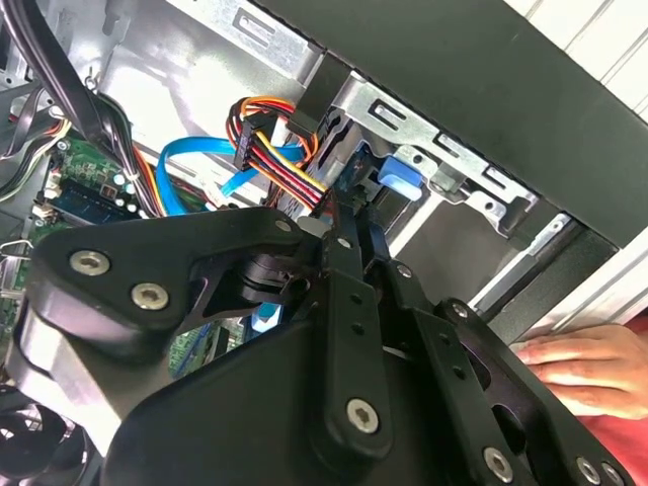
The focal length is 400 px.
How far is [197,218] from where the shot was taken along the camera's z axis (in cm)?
9.6

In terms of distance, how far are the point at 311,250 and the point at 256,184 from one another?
0.20 metres

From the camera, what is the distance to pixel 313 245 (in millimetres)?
122

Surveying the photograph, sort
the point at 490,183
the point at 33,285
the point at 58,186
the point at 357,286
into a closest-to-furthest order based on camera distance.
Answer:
the point at 33,285, the point at 357,286, the point at 490,183, the point at 58,186

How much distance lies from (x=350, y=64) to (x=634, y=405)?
1.373ft

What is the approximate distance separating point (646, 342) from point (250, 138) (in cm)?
45.9

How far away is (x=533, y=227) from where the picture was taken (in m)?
0.15

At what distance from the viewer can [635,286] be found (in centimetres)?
38.7

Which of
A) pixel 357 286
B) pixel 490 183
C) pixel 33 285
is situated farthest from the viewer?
pixel 490 183

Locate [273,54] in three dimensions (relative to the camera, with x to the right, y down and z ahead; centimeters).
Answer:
(-1.4, -5.5, 11.7)

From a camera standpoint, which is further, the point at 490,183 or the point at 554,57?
the point at 490,183

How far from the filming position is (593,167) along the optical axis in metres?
0.13

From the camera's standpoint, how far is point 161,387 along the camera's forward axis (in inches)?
2.68

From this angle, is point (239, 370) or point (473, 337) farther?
point (473, 337)

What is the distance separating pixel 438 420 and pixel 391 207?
0.10m

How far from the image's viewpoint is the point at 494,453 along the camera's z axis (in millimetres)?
65

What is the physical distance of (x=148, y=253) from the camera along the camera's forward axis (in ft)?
0.26

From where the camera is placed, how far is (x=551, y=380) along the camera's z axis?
0.38 m

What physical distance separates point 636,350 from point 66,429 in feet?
1.72

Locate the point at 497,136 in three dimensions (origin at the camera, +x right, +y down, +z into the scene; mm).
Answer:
(55, -33, 126)

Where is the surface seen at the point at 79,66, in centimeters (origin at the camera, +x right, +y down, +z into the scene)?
(-13.2, -9.5, 21.5)

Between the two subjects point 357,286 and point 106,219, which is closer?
point 357,286
